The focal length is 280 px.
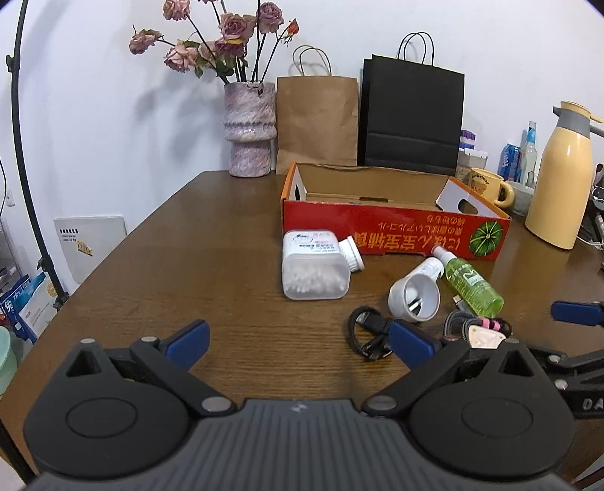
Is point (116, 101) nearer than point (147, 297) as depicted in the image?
No

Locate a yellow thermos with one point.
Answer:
(563, 177)

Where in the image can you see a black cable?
[368,336]

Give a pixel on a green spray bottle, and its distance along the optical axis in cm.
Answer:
(472, 283), 26.5 cm

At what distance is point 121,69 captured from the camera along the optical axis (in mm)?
620

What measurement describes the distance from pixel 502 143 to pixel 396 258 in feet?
2.40

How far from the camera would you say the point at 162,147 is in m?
0.75

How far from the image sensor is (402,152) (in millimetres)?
642

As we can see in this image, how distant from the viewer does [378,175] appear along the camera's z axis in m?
0.53

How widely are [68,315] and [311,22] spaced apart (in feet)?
2.67

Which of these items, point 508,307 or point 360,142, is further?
point 360,142

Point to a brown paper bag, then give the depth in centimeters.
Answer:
(317, 121), 66.0 centimeters

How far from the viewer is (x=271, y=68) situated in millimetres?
648

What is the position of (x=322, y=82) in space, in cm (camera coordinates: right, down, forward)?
(5.2, -40.8, 62.3)

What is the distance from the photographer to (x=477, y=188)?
24.01 inches

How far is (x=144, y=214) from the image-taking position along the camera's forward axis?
2.811 ft

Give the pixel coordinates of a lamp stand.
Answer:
[22, 170]

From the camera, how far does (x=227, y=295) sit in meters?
0.29

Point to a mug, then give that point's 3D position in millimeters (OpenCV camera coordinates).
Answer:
(489, 185), at (470, -153, 584)

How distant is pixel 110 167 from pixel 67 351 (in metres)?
0.81

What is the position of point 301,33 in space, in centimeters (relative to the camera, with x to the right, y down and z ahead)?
(-0.1, -56.6, 59.9)

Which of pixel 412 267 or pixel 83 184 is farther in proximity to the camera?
pixel 83 184

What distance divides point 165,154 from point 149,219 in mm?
411
